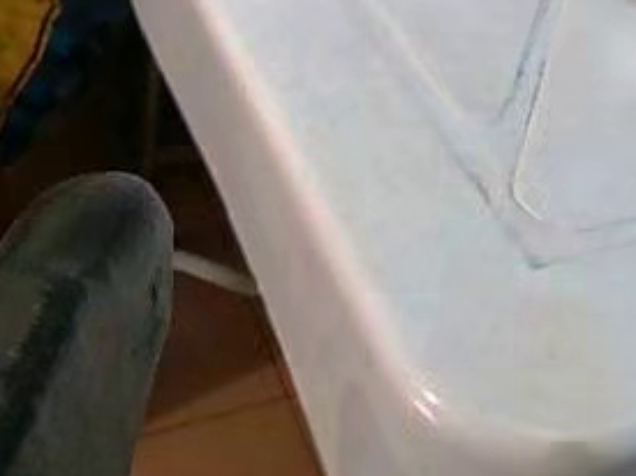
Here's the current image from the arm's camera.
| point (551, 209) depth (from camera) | 16.4 centimeters. |
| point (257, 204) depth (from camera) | 19.1 centimeters. |
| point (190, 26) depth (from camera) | 21.8 centimeters. |
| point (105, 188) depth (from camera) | 9.8 centimeters. |
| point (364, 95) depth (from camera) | 18.2 centimeters. |
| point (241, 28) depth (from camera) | 19.6 centimeters. |
